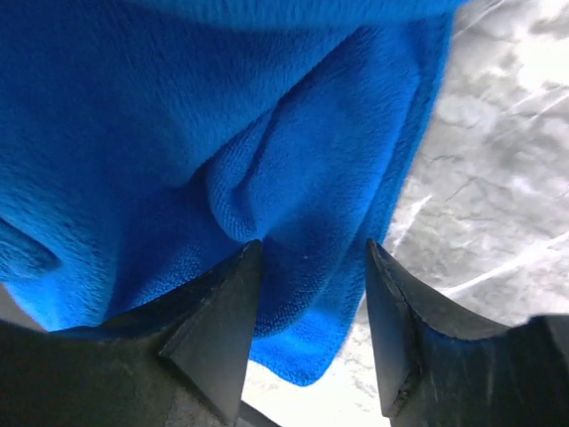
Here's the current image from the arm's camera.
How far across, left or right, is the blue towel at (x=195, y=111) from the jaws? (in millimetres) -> left: 32 millimetres
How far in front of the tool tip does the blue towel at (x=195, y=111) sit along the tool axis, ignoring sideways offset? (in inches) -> roughly 0.4 inches
